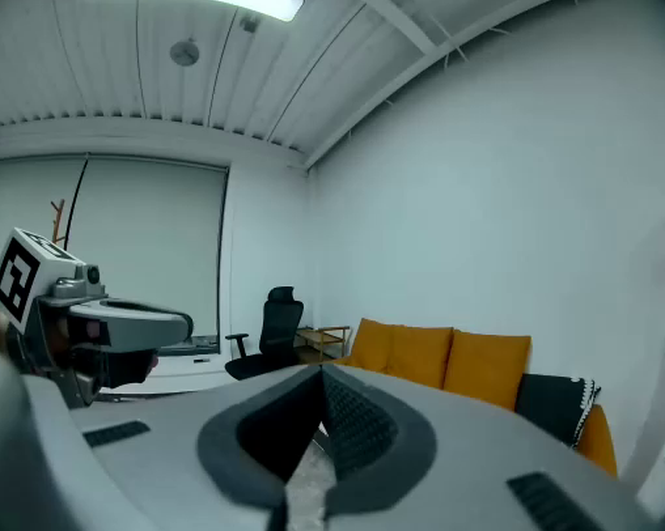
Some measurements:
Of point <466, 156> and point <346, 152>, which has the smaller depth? point <466, 156>
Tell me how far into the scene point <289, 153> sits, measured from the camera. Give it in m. 2.30
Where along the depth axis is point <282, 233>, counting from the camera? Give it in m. 2.20
